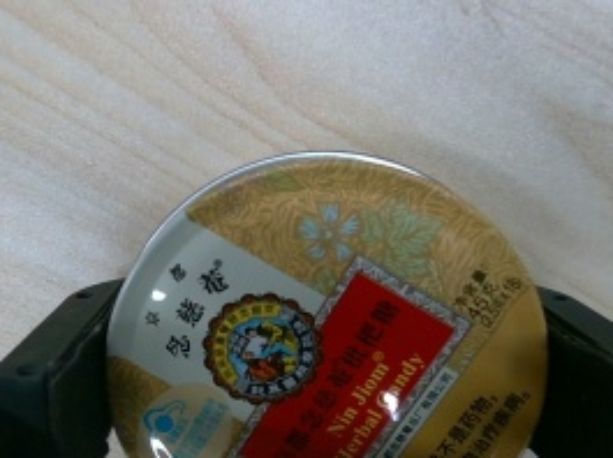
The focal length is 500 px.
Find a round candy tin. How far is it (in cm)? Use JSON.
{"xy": [327, 368], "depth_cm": 6.9}
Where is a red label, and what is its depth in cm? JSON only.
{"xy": [318, 431], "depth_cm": 7.7}
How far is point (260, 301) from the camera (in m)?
0.067
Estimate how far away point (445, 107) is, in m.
0.090
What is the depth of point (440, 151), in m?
0.092
